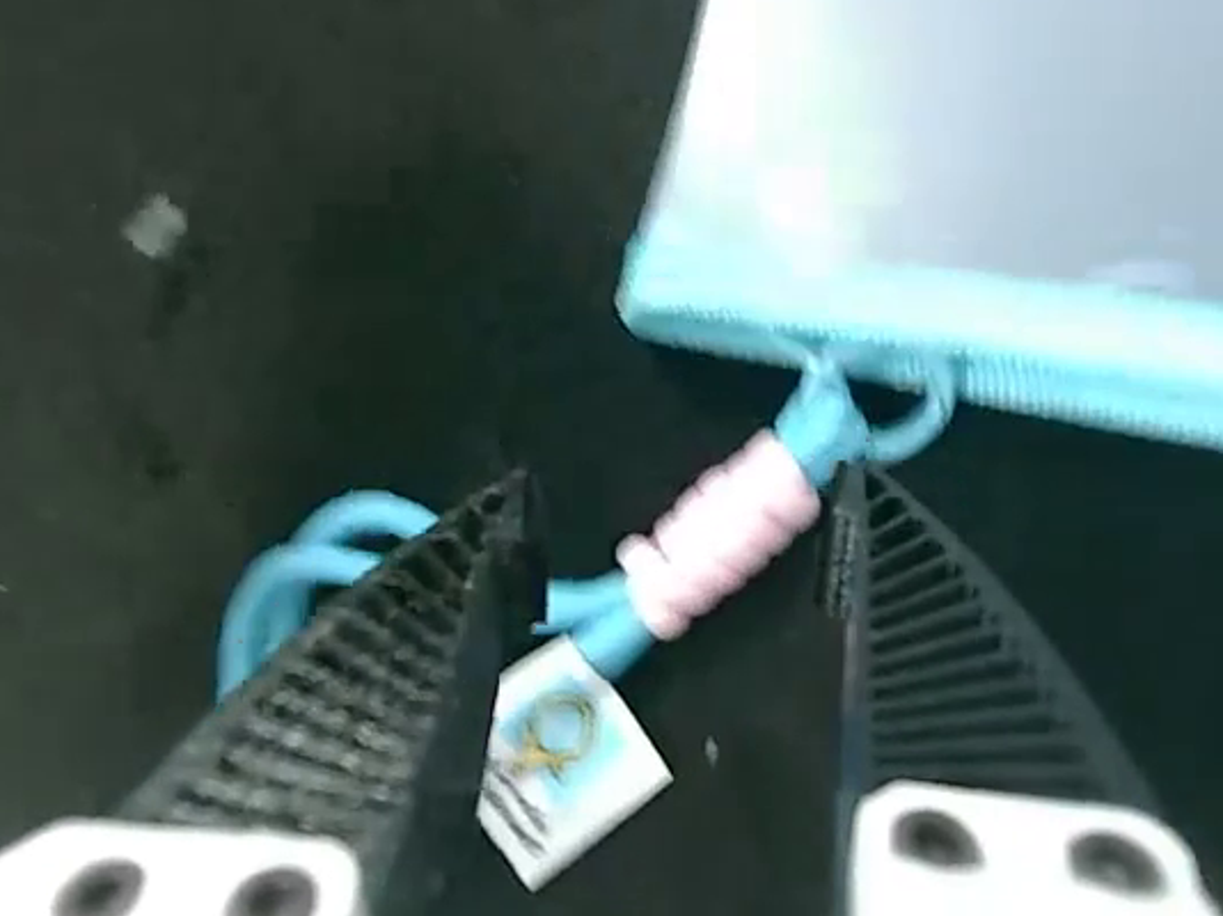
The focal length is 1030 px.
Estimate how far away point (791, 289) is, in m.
0.16
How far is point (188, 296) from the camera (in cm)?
22.3
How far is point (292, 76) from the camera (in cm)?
23.4
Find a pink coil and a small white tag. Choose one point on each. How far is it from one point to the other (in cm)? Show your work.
Pink coil: pixel (745, 511), depth: about 15.7 cm
Small white tag: pixel (571, 766), depth: about 16.5 cm
Offset across the image: about 5.0 cm
Depth offset = 16.5 - 15.7 = 0.8 cm
Distance = sqrt(offset across the image^2 + depth offset^2) = sqrt(5.0^2 + 0.8^2) = 5.1 cm
